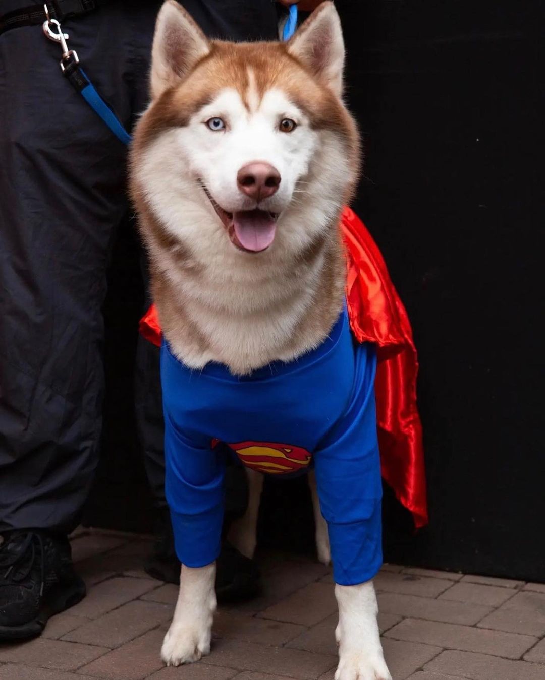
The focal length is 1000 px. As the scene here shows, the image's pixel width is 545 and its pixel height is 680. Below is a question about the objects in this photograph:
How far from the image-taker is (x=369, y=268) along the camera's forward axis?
290cm

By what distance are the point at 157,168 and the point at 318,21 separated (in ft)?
1.82

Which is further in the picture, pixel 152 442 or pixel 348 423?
pixel 152 442

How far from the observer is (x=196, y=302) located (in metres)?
2.53

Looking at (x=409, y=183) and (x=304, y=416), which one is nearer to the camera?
(x=304, y=416)

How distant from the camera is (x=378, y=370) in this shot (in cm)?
301

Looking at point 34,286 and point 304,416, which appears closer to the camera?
point 304,416

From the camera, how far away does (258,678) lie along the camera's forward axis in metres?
2.56

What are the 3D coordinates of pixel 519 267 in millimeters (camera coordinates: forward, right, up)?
(3104, 764, 225)

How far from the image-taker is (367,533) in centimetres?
255

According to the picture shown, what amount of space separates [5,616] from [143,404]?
809 mm

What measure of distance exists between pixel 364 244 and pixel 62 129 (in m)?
0.94

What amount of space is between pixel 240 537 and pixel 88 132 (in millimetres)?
1444

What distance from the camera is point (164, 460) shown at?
324 centimetres

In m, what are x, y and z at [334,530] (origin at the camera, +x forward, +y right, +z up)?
(2.55, 0.16, -0.49)

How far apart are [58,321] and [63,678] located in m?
1.03

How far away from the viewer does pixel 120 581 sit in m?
3.31

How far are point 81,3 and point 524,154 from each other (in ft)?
4.54

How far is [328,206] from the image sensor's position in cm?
247

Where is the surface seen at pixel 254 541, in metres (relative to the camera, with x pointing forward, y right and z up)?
(3.43, -0.06, -0.69)

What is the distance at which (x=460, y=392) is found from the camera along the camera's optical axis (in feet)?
10.6
